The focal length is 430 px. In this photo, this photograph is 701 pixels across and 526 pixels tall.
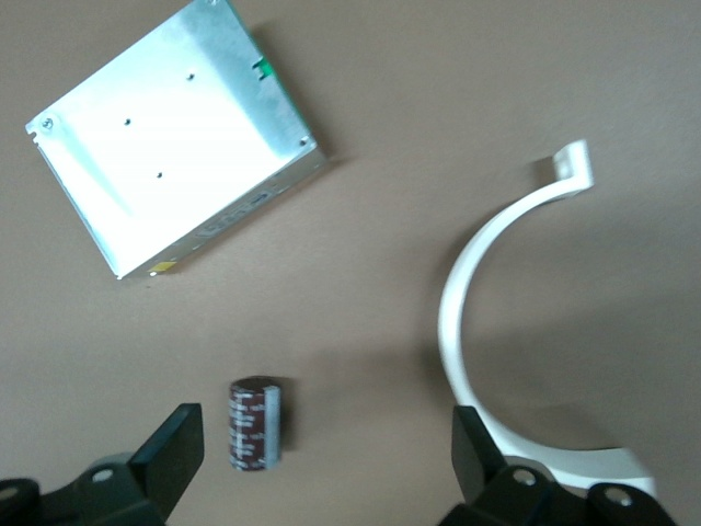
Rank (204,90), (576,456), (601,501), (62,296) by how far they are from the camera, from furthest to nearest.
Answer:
(62,296) > (576,456) > (204,90) > (601,501)

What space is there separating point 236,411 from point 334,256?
10.4 cm

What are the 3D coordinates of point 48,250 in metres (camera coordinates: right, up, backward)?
(-0.197, 0.011, -0.272)

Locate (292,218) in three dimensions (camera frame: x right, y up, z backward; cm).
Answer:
(-3.7, 3.0, -25.6)

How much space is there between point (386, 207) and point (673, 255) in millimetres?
164

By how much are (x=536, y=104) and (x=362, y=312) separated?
156 millimetres

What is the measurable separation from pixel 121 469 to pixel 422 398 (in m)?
0.179

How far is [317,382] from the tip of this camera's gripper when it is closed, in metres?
0.096

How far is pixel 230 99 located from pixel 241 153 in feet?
0.095

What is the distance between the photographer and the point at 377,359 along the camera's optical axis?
10.03 inches

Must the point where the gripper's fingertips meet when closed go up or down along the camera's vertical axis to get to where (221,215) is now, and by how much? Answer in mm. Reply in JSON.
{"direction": "up", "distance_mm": 91}

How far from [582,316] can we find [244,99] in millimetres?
221

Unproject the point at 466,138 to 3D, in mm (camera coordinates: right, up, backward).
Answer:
(65, 74, -244)

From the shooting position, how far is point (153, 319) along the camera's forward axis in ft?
0.877

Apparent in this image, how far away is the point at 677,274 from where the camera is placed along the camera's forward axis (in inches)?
9.33

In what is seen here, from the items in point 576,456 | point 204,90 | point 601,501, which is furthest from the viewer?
point 576,456

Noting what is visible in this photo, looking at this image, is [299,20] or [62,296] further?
[62,296]

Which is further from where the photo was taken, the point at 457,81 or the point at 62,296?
the point at 62,296

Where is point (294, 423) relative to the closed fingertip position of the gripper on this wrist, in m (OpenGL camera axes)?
(-0.027, -0.034, -0.098)

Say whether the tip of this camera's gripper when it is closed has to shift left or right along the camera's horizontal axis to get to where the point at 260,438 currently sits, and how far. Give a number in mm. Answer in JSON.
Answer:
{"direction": "left", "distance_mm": 42}

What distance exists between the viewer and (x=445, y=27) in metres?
0.243

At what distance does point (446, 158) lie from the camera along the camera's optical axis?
0.246 metres

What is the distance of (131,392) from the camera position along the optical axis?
0.889 ft

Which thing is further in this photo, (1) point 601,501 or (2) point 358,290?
(2) point 358,290

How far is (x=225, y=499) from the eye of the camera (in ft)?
0.882

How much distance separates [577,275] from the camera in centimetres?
24.2

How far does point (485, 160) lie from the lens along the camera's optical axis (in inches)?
9.60
